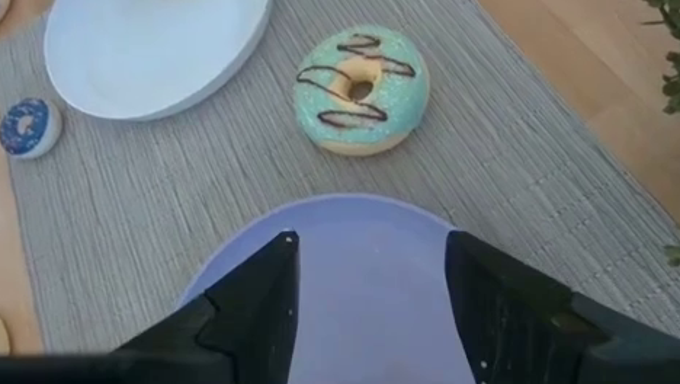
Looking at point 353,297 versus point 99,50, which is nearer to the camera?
point 353,297

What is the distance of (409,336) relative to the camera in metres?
0.25

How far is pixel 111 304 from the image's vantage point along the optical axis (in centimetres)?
31.0

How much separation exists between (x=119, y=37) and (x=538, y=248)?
0.35 metres

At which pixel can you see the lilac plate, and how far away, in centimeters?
(368, 250), 27.0 centimeters

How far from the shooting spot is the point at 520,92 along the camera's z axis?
28.3 cm

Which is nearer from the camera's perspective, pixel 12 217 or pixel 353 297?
pixel 353 297

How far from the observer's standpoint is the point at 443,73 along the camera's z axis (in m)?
0.30

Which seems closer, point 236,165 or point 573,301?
point 573,301

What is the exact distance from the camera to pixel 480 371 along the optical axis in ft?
0.29

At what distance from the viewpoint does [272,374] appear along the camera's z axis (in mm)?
80

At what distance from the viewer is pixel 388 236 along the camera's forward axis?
0.878 feet

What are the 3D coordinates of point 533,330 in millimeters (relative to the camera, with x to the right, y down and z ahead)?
(28, 20, 68)

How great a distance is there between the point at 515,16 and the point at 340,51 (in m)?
0.12

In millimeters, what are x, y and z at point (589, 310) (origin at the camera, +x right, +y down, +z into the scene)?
(35, 17, 67)

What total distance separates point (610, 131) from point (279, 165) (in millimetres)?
198

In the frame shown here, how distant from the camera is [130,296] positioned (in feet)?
1.01

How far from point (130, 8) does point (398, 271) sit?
1.014ft
